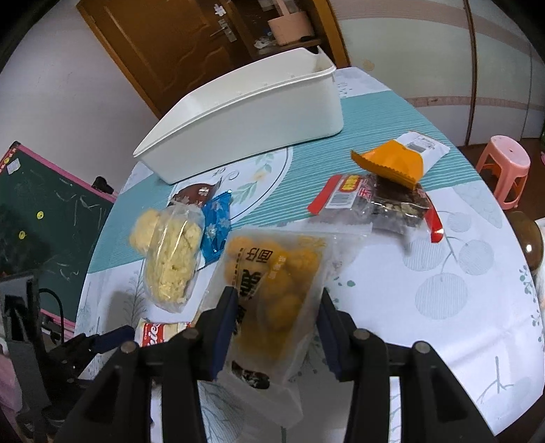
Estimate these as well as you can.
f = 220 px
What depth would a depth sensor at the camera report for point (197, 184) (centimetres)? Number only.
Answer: 26.1
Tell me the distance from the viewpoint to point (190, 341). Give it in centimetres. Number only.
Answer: 6.7
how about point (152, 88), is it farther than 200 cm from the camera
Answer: nope
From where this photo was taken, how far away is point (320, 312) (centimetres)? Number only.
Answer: 9.1
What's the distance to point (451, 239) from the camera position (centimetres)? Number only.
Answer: 12.3
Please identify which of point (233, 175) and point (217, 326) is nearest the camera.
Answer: point (217, 326)
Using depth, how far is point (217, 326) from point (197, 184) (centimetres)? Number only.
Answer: 21.8
